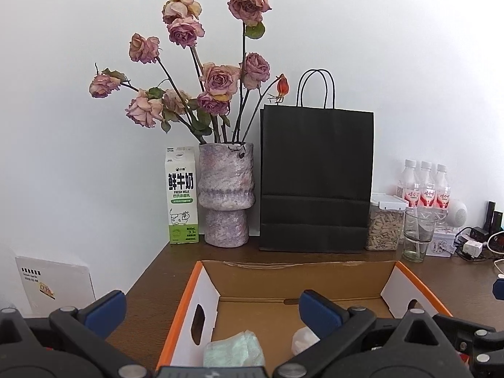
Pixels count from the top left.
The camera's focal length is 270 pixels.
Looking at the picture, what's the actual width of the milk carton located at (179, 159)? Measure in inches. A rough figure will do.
3 inches
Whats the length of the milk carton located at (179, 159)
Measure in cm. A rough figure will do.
23 centimeters
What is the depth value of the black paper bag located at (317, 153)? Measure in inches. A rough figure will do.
22 inches
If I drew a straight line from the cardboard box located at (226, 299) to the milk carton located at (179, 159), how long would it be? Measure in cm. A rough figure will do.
35 centimeters
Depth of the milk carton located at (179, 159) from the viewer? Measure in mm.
625 millimeters
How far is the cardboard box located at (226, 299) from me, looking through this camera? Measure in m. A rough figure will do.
0.43 meters
